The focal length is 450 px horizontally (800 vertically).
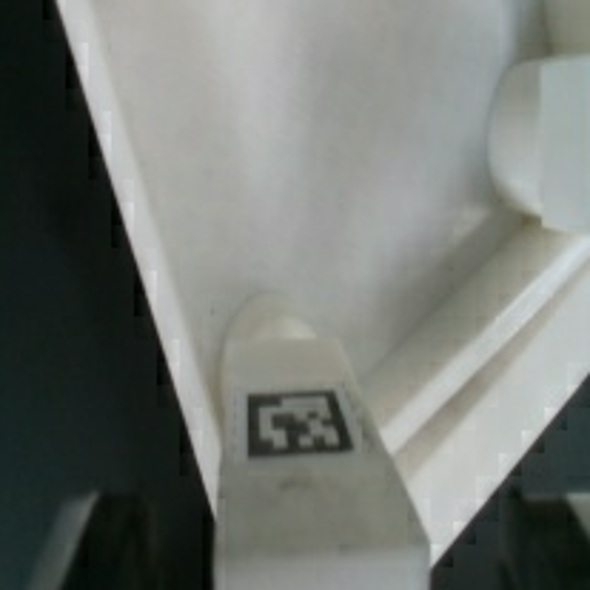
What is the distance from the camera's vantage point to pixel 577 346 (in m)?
0.17

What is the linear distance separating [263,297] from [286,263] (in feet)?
0.04

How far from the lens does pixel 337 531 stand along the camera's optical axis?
0.246 feet

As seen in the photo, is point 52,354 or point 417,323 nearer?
point 52,354

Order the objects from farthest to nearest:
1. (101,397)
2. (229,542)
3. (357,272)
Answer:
1. (357,272)
2. (101,397)
3. (229,542)

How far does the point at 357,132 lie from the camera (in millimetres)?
167

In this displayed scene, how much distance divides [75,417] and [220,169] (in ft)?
0.22

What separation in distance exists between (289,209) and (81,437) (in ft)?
0.27

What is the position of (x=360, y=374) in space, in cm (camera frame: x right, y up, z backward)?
(2.6, -1.8, -17.7)

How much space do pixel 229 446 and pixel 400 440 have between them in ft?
0.26

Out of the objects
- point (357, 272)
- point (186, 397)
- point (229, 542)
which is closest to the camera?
point (229, 542)

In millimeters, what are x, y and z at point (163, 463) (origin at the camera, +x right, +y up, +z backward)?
(-46, -33, -159)

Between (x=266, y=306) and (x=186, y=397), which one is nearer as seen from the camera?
(x=186, y=397)

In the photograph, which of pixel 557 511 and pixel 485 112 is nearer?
pixel 557 511

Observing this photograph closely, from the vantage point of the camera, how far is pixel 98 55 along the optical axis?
0.12 m

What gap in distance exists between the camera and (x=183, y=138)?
0.494 ft

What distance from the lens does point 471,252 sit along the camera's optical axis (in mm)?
185

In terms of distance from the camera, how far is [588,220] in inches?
5.72

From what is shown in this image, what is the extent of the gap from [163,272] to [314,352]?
0.04 meters

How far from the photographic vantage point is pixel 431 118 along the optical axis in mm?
175

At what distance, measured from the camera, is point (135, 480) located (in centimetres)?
15.7

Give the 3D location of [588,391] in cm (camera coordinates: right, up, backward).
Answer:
(13.8, -2.6, -21.1)

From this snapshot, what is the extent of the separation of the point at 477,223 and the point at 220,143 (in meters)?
0.11
